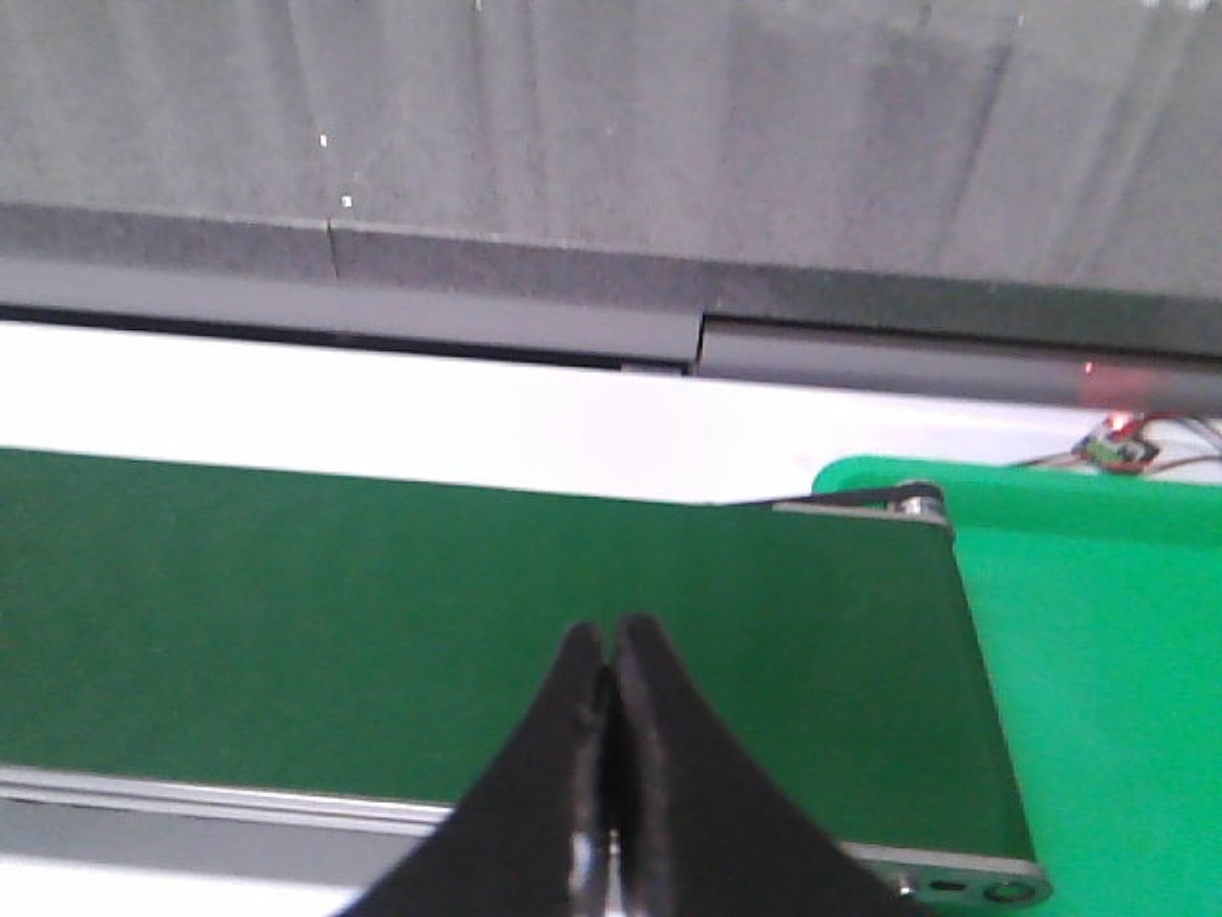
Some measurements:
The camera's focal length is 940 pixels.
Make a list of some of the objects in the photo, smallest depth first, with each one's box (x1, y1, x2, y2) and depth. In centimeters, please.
1. dark green board: [0, 451, 1031, 858], 36.2 cm
2. dark green board: [817, 458, 1222, 917], 47.9 cm

